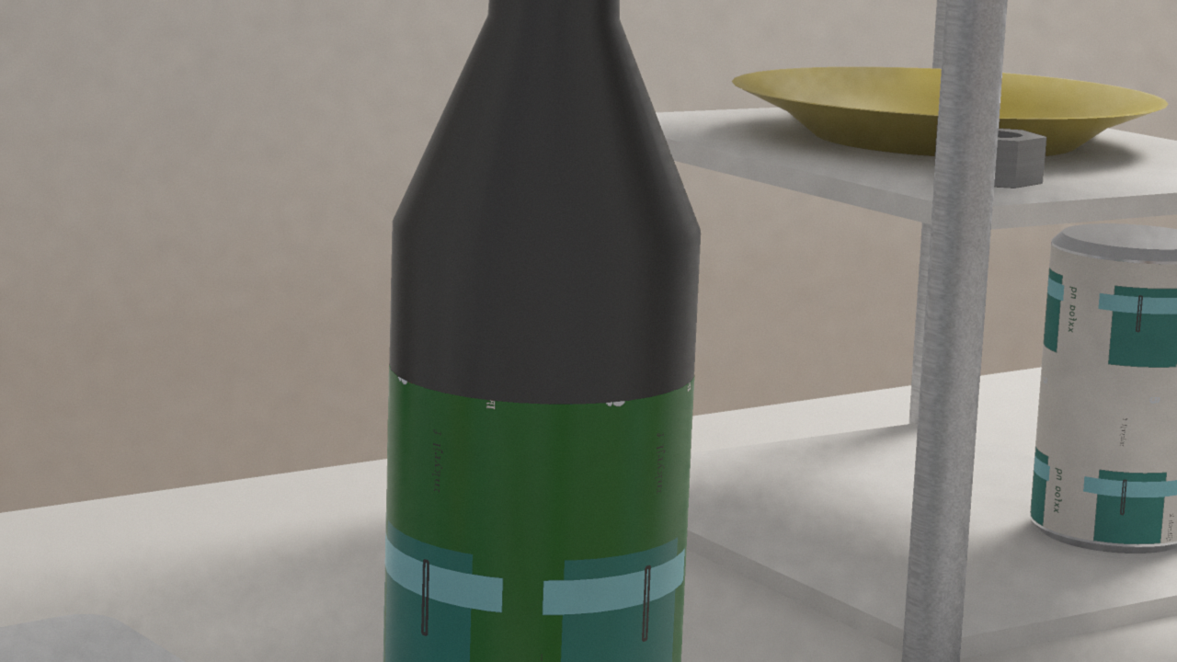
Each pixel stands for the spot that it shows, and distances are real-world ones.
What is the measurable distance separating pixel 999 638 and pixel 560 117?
370 mm

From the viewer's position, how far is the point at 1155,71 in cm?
165.8

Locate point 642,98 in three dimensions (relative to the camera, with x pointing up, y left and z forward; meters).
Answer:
(0.056, -0.013, 0.586)

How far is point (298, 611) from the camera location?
2.899ft

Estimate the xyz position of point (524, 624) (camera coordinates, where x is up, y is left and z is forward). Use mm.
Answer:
(-70, 15, 584)

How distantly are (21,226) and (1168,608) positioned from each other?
23.63 inches

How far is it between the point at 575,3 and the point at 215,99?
0.71 meters

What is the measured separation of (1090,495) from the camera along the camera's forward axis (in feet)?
3.15

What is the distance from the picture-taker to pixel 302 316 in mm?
1313

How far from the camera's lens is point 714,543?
3.146 feet

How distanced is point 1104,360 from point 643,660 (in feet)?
1.32

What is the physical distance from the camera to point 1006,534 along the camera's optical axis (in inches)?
38.72

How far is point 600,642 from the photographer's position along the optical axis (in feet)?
1.93

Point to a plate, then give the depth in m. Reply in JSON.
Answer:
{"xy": [925, 99], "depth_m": 1.048}

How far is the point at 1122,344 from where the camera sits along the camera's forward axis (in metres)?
0.94

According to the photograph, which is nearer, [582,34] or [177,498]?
[582,34]

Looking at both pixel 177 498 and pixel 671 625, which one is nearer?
pixel 671 625

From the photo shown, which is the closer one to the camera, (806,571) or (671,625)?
(671,625)
